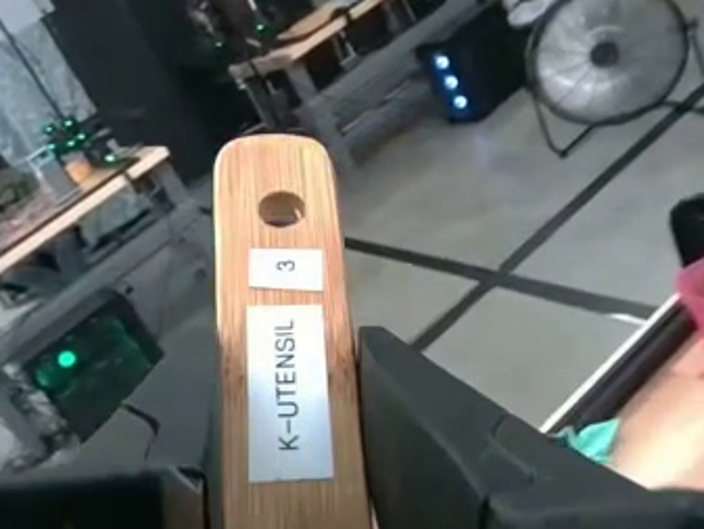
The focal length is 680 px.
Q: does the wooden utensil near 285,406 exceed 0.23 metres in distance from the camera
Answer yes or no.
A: no
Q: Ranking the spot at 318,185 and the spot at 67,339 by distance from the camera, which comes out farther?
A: spot at 67,339
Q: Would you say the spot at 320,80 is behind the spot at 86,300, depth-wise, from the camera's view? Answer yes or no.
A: yes
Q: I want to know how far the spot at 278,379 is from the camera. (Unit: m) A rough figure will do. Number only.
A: 0.1
